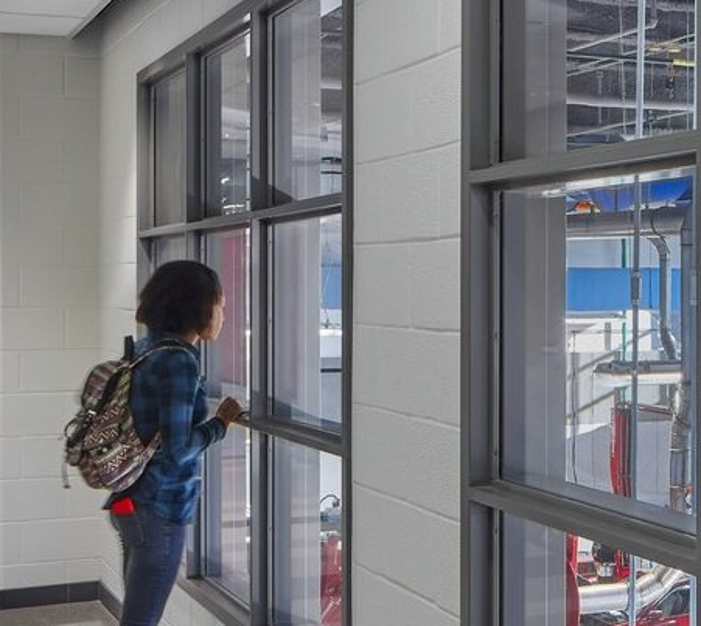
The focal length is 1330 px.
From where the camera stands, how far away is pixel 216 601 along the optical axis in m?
4.31

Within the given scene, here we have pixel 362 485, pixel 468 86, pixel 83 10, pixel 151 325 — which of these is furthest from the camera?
pixel 83 10

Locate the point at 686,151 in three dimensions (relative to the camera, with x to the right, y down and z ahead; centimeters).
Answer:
(48, -23, 190)

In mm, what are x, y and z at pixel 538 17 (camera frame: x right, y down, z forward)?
(357, -557, 2521)

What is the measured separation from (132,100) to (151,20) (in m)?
0.42

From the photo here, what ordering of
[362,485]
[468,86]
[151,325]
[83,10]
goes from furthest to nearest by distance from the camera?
[83,10], [151,325], [362,485], [468,86]

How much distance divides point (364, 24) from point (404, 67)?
0.89 ft

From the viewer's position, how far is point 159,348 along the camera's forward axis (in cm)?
385

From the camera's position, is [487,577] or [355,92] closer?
[487,577]

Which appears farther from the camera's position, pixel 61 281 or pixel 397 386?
pixel 61 281

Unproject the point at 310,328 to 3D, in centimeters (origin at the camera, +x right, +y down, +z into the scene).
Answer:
(-11, 5, 382)

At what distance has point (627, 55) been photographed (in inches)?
89.3

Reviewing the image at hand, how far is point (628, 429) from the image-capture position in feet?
7.27

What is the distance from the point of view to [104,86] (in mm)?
6162

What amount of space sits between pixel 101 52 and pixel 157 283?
2593 millimetres

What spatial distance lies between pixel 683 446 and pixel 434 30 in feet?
3.62

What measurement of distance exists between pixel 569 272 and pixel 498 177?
22cm

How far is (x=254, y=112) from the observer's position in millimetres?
4018

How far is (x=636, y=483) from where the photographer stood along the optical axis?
219 cm

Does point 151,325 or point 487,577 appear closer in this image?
point 487,577

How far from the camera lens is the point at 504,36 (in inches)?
100

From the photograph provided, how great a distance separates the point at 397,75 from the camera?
2.91 meters

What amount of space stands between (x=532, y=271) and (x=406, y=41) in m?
0.64
